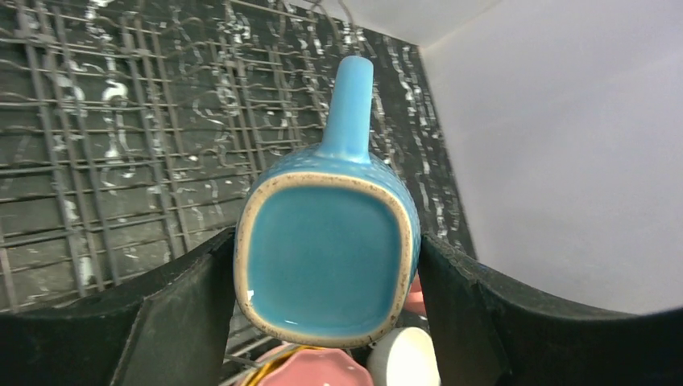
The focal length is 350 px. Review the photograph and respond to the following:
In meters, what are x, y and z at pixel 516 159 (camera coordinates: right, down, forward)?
(0.387, -0.078, 0.739)

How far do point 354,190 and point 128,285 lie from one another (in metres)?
0.06

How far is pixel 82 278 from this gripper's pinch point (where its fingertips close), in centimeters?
27.4

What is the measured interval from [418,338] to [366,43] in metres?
0.55

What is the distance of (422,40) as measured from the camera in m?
0.82

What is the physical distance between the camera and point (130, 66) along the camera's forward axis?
0.37 m

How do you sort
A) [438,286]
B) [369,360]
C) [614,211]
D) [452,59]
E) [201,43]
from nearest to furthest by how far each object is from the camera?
[438,286] < [201,43] < [369,360] < [614,211] < [452,59]

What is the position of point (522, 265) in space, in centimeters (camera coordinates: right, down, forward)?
(40.9, 15.2, 75.6)

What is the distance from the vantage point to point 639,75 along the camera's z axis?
1.932 ft

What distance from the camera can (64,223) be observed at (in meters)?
0.30

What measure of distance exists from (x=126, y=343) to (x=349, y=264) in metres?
0.06

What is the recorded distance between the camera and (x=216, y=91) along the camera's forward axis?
1.430 feet

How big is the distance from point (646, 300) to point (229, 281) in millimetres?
785

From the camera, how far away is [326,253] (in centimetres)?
9.9

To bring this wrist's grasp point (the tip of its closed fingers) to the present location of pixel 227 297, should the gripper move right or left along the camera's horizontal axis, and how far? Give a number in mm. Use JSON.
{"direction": "left", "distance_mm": 36}

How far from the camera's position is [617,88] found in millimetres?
610

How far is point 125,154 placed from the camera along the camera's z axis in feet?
1.15

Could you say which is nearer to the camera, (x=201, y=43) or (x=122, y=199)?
(x=122, y=199)

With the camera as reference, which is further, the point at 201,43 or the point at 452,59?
the point at 452,59

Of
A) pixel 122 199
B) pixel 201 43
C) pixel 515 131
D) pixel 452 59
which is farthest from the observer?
pixel 452 59

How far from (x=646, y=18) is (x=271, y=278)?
2.578 ft

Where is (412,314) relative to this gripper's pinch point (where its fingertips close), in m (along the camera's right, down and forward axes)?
(0.135, 0.185, 0.443)

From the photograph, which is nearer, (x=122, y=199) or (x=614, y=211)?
(x=122, y=199)

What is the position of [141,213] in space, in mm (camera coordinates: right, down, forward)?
(-195, 17, 347)

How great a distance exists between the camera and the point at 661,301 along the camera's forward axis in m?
0.60

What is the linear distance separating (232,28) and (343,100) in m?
0.43

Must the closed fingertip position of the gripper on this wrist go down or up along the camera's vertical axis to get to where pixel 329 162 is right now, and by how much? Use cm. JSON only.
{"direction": "up", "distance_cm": 2.7}
